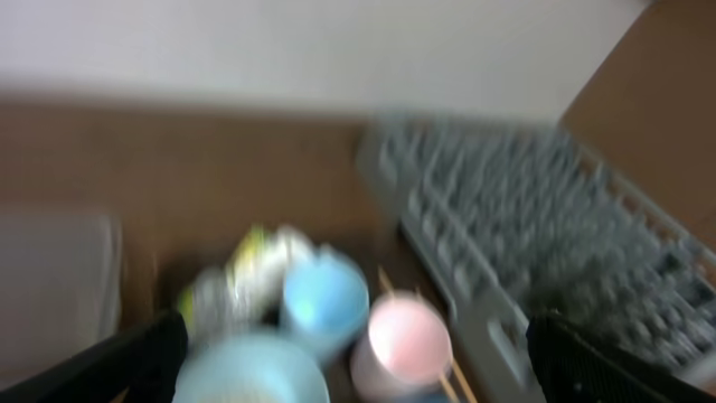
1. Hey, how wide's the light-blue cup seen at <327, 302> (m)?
About 0.085 m
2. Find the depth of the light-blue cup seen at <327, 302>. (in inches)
About 13.9 in
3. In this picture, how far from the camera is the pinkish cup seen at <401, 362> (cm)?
About 31.6 cm
